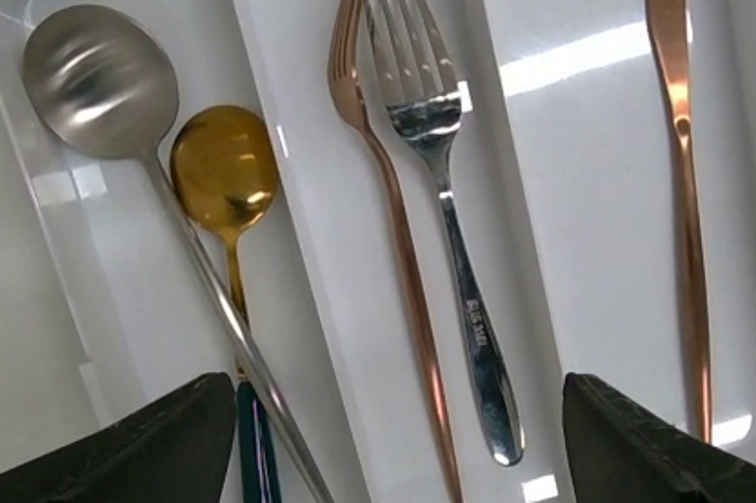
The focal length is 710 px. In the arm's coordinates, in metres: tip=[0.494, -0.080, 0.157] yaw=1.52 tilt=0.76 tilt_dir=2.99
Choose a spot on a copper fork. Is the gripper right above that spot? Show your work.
Copper fork: at (407, 266)
Going straight down, the gripper lands at: (376, 308)
Error right in the picture ~ 0.012 m
Error up in the picture ~ 0.018 m
Picture right, in the arm's axes = (cos(yaw), sin(yaw)) = (cos(1.52), sin(1.52)) = (0.051, 0.999)
Picture up, in the arm's axes = (-sin(yaw), cos(yaw)) = (-0.999, 0.051)
Move = error right * picture right + error up * picture up = 0.012 * (0.051, 0.999) + 0.018 * (-0.999, 0.051) = (-0.017, 0.013) m
New position = tip + move = (0.494, -0.080) + (-0.017, 0.013) = (0.477, -0.067) m
Distance to move = sqrt((-0.017)**2 + 0.013**2) = 0.021 m
Lined up (within 0.02 m)? 0.021 >= 0.02, so no
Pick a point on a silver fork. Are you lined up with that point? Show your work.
Silver fork: at (453, 229)
Going straight down, the gripper lands at: (376, 308)
Error right in the picture ~ 0.029 m
Error up in the picture ~ 0.031 m
Picture right, in the arm's axes = (cos(yaw), sin(yaw)) = (cos(1.52), sin(1.52)) = (0.051, 0.999)
Picture up, in the arm's axes = (-sin(yaw), cos(yaw)) = (-0.999, 0.051)
Move = error right * picture right + error up * picture up = 0.029 * (0.051, 0.999) + 0.031 * (-0.999, 0.051) = (-0.029, 0.031) m
New position = tip + move = (0.494, -0.080) + (-0.029, 0.031) = (0.465, -0.049) m
Distance to move = sqrt((-0.029)**2 + 0.031**2) = 0.042 m
Lined up (within 0.02 m)? 0.042 >= 0.02, so no
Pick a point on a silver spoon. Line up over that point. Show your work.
Silver spoon: at (99, 80)
Going straight down, the gripper lands at: (376, 308)
Error right in the picture ~ -0.092 m
Error up in the picture ~ 0.081 m
Picture right, in the arm's axes = (cos(yaw), sin(yaw)) = (cos(1.52), sin(1.52)) = (0.051, 0.999)
Picture up, in the arm's axes = (-sin(yaw), cos(yaw)) = (-0.999, 0.051)
Move = error right * picture right + error up * picture up = -0.092 * (0.051, 0.999) + 0.081 * (-0.999, 0.051) = (-0.086, -0.088) m
New position = tip + move = (0.494, -0.080) + (-0.086, -0.088) = (0.408, -0.168) m
Distance to move = sqrt((-0.086)**2 + (-0.088)**2) = 0.123 m
Lined up to begin with (within 0.02 m)? 0.123 >= 0.02, so no
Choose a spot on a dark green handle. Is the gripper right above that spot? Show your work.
Dark green handle: at (260, 493)
Going straight down, the gripper lands at: (376, 308)
Error right in the picture ~ -0.046 m
Error up in the picture ~ -0.071 m
Picture right, in the arm's axes = (cos(yaw), sin(yaw)) = (cos(1.52), sin(1.52)) = (0.051, 0.999)
Picture up, in the arm's axes = (-sin(yaw), cos(yaw)) = (-0.999, 0.051)
Move = error right * picture right + error up * picture up = -0.046 * (0.051, 0.999) + (-0.071) * (-0.999, 0.051) = (0.069, -0.050) m
New position = tip + move = (0.494, -0.080) + (0.069, -0.050) = (0.563, -0.130) m
Distance to move = sqrt(0.069**2 + (-0.050)**2) = 0.085 m
Lined up (within 0.02 m)? 0.085 >= 0.02, so no
